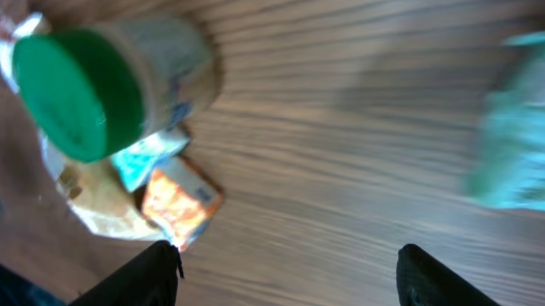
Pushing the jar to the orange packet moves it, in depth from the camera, farther
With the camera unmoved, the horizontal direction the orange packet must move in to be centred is right.
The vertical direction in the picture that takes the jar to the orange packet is down.
